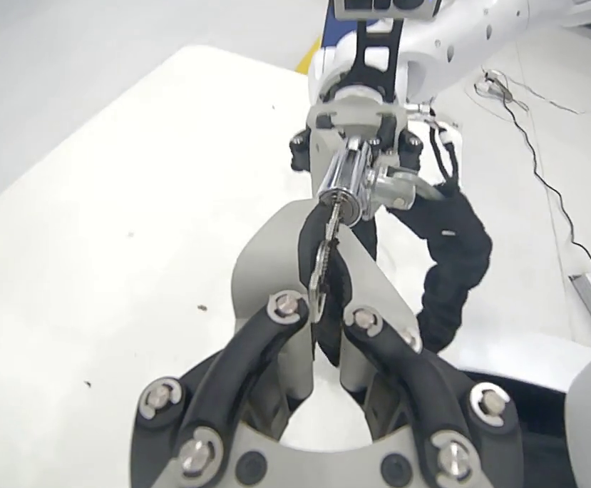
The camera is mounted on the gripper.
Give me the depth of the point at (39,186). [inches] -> 18.0
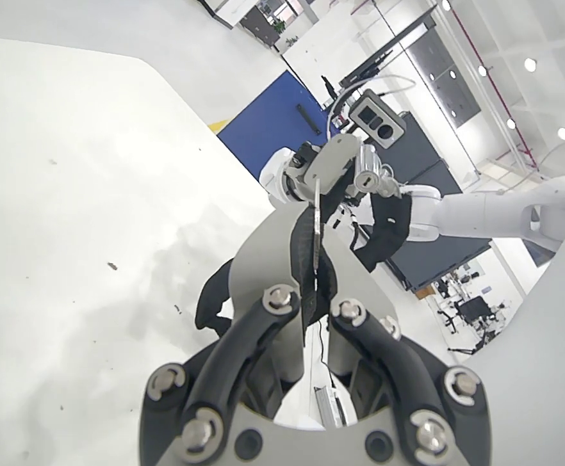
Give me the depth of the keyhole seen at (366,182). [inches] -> 9.0
